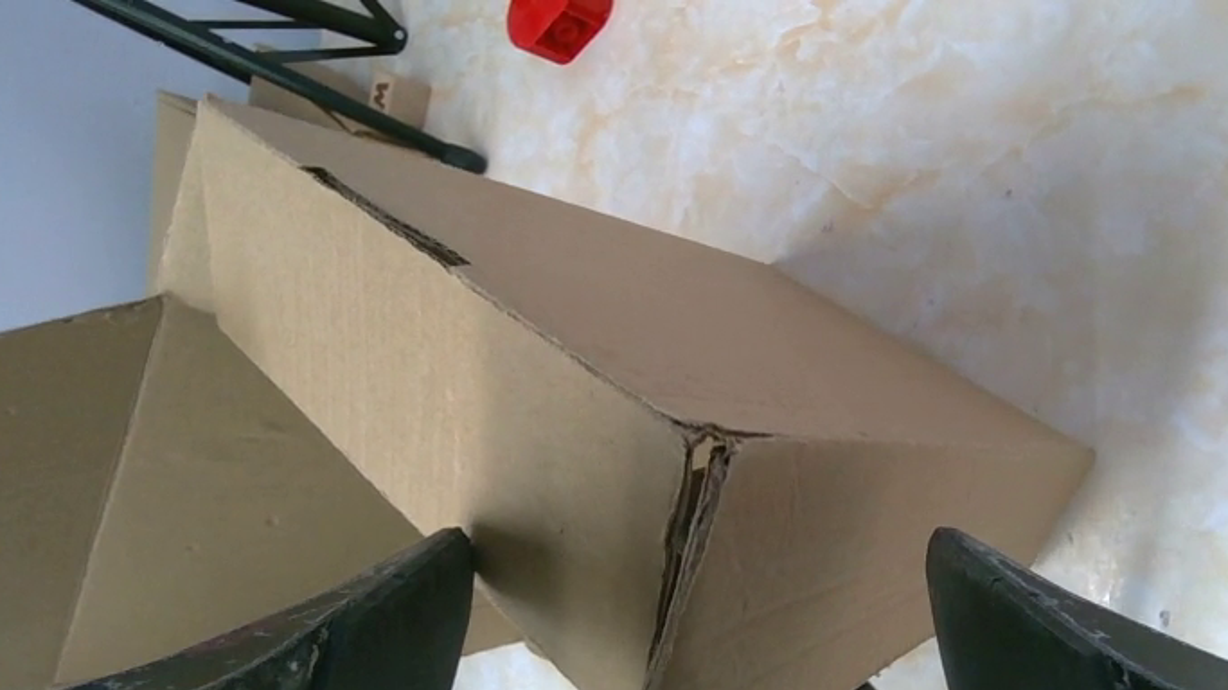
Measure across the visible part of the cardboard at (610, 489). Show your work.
True span ≈ 22.7 cm
Endpoints: (172, 233), (898, 657)
Apparent span = √((898 - 172)² + (657 - 233)²) = 841 px
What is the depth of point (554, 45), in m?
0.470
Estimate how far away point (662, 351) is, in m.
0.139
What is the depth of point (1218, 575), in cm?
28.5
